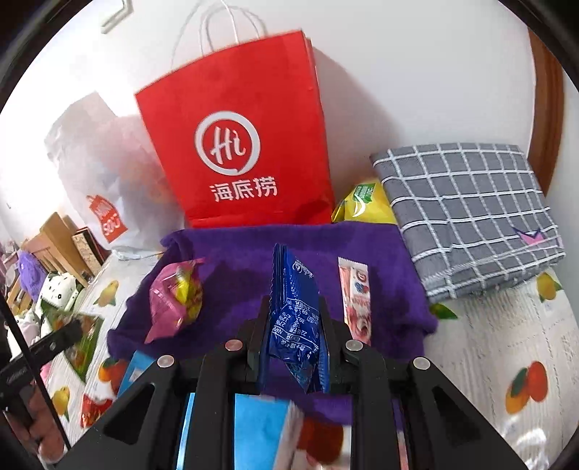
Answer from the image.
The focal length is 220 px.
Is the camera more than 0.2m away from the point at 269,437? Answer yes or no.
no
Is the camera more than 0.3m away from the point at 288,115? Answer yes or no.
no
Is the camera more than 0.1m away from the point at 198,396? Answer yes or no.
no
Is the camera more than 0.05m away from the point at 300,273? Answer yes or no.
yes
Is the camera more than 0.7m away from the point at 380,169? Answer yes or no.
no
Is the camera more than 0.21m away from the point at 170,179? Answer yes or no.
yes
